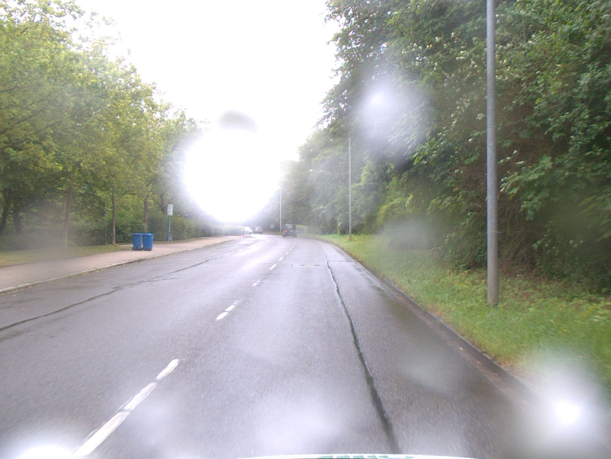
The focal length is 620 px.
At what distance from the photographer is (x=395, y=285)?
15.5 metres

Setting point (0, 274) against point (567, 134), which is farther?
point (0, 274)

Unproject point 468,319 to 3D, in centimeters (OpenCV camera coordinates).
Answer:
(231, 121, 864)

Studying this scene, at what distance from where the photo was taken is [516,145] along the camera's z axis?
11006mm

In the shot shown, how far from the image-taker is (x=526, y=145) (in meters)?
11.5

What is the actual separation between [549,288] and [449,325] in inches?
107

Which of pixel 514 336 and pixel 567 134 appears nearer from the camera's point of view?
pixel 514 336

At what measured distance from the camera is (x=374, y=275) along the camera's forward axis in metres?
18.6

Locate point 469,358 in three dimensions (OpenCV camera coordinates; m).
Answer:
(1.93, 1.45, 7.21)

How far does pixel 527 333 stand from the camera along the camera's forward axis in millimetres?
6850

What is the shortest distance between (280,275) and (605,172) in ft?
36.0

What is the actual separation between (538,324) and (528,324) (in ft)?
0.40

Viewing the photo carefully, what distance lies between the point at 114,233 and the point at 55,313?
33594 mm

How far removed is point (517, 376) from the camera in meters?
6.23

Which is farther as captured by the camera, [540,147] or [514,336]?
[540,147]

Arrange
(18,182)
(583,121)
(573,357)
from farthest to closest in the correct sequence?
(18,182) → (583,121) → (573,357)

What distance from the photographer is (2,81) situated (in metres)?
22.8

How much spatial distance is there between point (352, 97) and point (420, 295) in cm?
965

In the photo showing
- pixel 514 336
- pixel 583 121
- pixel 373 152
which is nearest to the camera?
pixel 514 336

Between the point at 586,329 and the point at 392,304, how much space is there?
17.6 feet

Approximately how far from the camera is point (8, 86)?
22.6 m

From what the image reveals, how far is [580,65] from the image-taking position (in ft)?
30.4

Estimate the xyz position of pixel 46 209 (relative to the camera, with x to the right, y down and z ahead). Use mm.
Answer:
(-16264, -1175, 39547)
